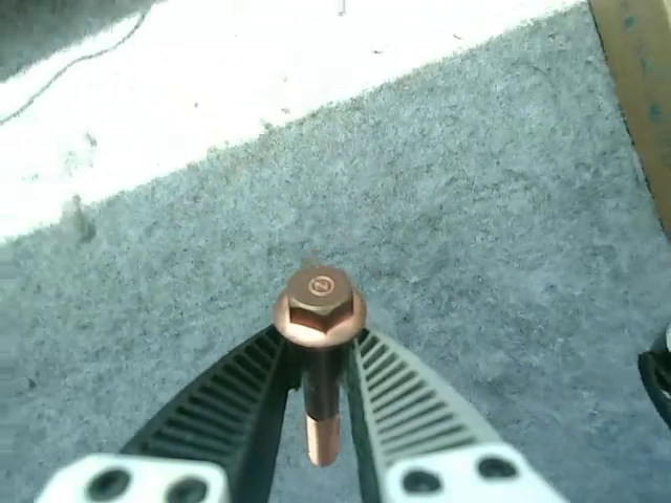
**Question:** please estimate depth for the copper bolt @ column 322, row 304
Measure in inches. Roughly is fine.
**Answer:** 4

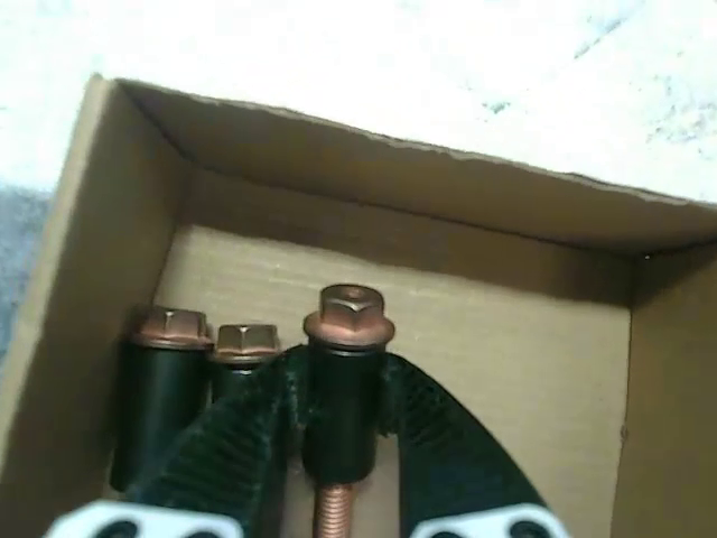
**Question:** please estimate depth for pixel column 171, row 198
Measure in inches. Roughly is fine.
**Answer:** 6

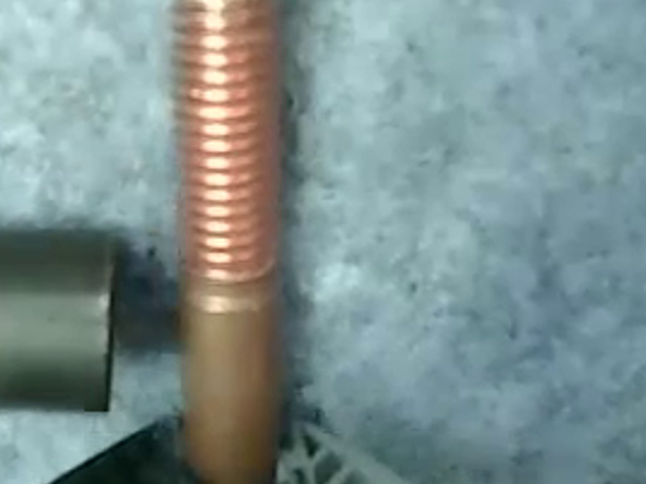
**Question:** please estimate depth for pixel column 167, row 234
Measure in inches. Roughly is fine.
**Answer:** 4

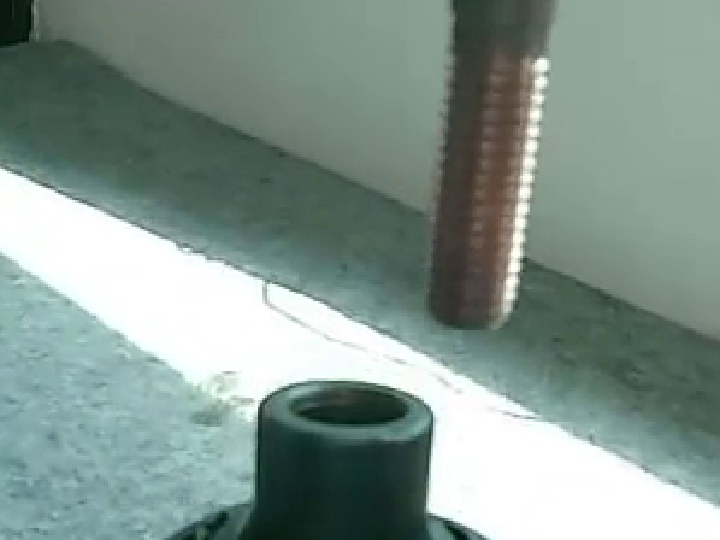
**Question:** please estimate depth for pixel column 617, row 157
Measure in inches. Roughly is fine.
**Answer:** 20

